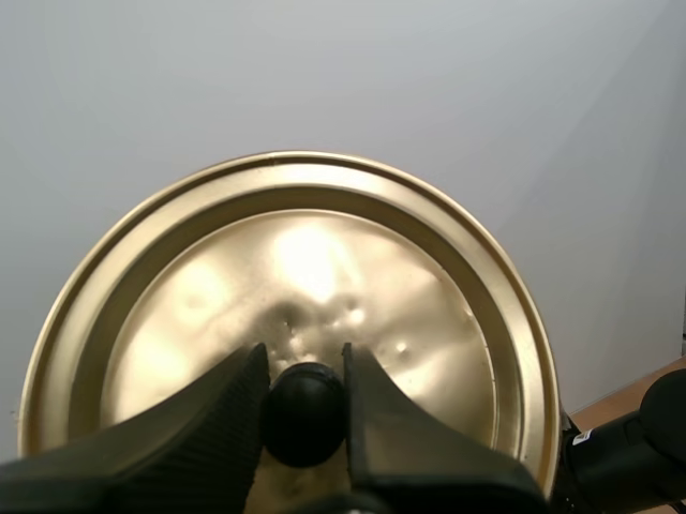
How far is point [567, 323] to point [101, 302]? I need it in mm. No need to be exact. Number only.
632
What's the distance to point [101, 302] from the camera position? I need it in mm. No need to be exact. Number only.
145
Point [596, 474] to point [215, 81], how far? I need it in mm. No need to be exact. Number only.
425
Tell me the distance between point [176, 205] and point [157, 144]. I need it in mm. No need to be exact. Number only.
238
